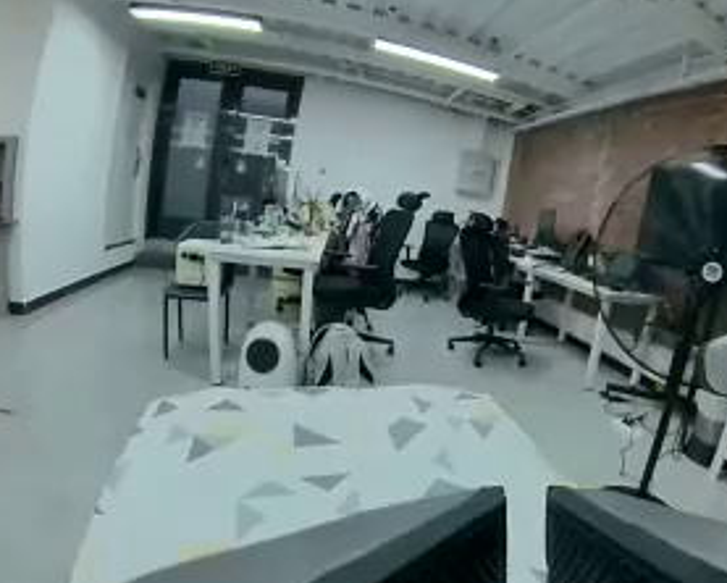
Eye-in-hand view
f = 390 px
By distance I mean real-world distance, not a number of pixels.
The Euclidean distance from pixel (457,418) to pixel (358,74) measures 5.28 meters.
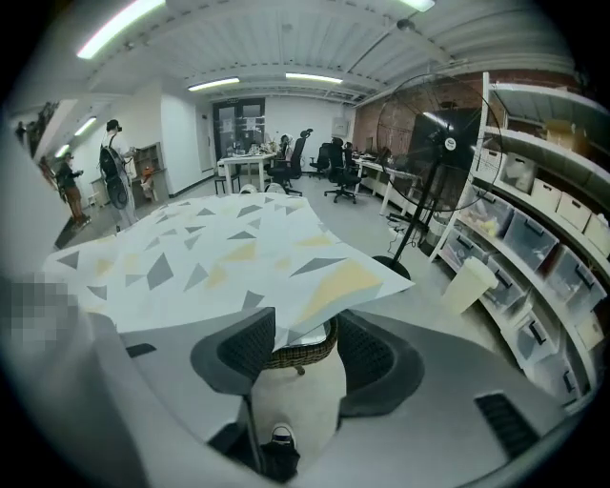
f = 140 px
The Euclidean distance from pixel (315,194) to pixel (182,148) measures 3.81 meters.
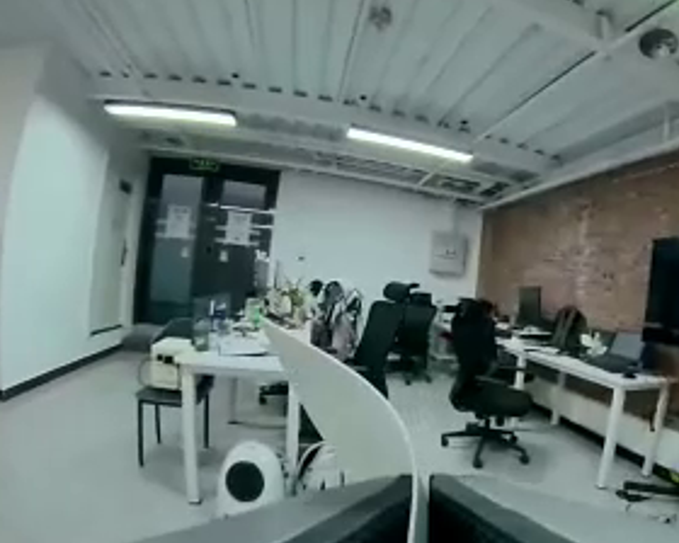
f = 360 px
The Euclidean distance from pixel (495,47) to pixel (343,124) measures 1.79 meters.
